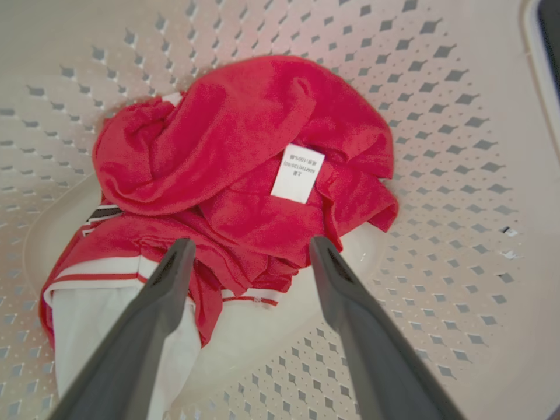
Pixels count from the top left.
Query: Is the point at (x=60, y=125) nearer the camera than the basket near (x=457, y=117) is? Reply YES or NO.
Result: YES.
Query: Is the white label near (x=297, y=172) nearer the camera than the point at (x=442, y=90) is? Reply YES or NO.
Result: NO.
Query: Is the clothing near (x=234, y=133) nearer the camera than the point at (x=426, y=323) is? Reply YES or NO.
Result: YES.
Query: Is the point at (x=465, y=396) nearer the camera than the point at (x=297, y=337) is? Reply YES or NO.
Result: YES.
